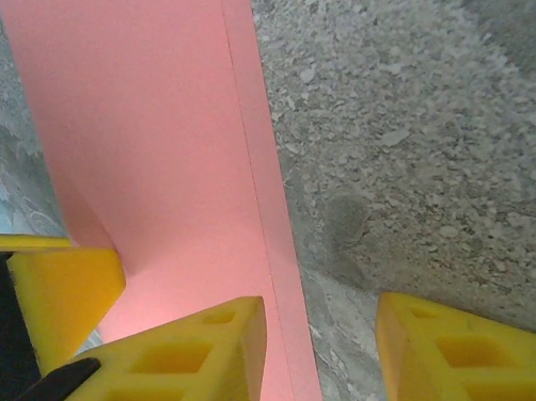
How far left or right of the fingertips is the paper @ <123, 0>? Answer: left: 2 in
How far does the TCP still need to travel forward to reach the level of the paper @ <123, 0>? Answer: 2 in
